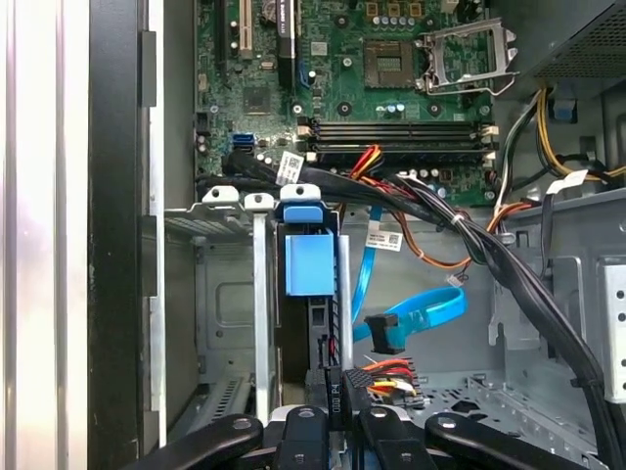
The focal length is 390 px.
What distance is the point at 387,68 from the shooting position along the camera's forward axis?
321 mm

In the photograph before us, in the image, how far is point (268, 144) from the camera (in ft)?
1.02

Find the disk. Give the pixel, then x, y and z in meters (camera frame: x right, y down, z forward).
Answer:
[310, 265], at (0.000, 0.011, 0.168)

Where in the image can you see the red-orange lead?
(390,364)

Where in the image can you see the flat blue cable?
(430, 311)

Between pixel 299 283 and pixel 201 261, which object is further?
pixel 201 261

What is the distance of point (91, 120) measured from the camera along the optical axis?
149mm

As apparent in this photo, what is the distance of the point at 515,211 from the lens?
29.2cm

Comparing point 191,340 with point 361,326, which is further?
point 191,340

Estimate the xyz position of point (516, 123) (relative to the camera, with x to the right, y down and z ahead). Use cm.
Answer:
(17.1, -9.6, 31.9)

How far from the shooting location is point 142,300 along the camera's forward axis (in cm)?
15.0

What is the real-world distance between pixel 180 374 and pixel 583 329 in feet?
0.82

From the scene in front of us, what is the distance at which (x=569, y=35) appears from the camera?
0.25 meters

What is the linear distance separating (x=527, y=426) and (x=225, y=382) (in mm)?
207

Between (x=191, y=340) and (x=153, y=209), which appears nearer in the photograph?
(x=153, y=209)

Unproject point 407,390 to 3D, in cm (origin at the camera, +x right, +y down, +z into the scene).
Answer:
(4.6, 7.1, 18.3)

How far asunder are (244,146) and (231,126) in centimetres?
2.1

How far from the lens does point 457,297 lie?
192 millimetres

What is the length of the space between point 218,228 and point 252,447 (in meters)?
0.17

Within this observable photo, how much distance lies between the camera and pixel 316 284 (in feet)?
0.55
